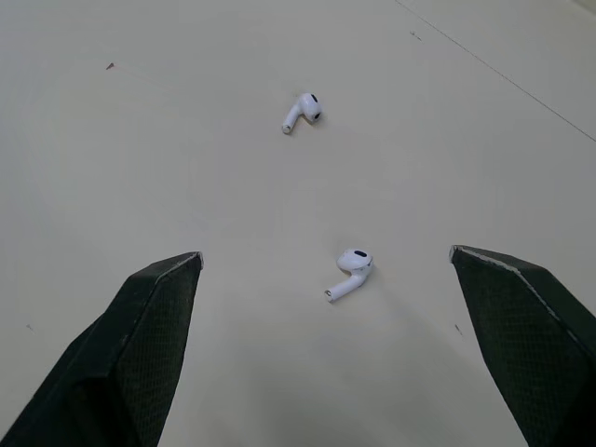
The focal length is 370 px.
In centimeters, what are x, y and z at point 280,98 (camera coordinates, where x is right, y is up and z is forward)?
(-1.2, 8.3, 23.7)

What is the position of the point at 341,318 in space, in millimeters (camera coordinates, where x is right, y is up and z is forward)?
(20, -43, 170)

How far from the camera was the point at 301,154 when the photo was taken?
22.0 cm

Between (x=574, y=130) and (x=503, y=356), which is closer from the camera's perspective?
(x=503, y=356)

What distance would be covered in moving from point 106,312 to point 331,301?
120 millimetres

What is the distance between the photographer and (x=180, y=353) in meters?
0.085

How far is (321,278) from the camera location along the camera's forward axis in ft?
0.596

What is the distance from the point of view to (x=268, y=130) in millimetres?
225

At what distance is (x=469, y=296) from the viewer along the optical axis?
3.71 inches

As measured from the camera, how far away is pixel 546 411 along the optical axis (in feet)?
0.214

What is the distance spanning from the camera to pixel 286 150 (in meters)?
0.220

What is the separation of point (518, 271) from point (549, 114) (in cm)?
25.0

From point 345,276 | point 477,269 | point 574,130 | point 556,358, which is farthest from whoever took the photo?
point 574,130

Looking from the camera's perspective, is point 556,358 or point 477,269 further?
point 477,269

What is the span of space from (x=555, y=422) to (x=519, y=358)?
0.040 ft

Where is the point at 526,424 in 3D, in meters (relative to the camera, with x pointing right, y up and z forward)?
(0.045, -0.039, 0.071)

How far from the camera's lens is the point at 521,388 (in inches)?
2.85

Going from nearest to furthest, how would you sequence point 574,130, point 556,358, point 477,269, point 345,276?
point 556,358
point 477,269
point 345,276
point 574,130

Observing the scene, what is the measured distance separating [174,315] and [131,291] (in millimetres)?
13

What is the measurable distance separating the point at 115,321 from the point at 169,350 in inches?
0.67

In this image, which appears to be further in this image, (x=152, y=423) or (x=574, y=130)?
(x=574, y=130)

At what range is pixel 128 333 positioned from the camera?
0.061 meters
